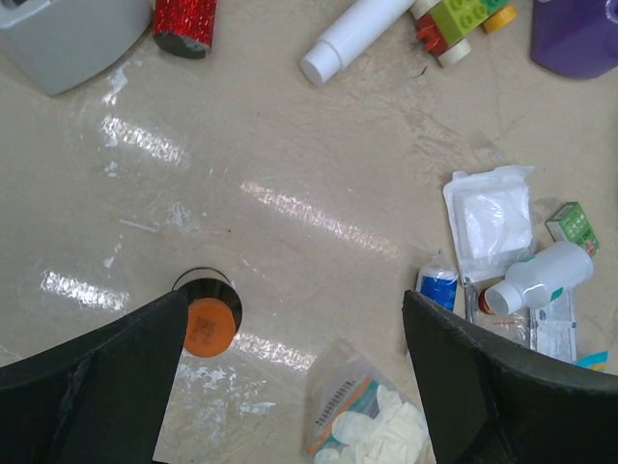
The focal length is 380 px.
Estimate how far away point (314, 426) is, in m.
0.305
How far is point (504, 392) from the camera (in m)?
0.071
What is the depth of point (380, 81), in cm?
32.6
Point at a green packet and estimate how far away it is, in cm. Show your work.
Position in the image: (570, 224)
Endpoints: (557, 240), (589, 224)
Size in the image = √((589 − 557)² + (240 − 224)²) = 36 px
Physical size ≈ 3.7 cm
Depth = focal length × physical size / size in the image = 380 × 3.7 / 36 = 39.1 cm
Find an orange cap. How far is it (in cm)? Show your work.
Position in the image: (210, 326)
Endpoints: (207, 357), (215, 299)
Size in the image = √((215 − 207)² + (357 − 299)²) = 59 px
Physical size ≈ 3.0 cm
Depth = focal length × physical size / size in the image = 380 × 3.0 / 59 = 19.3 cm
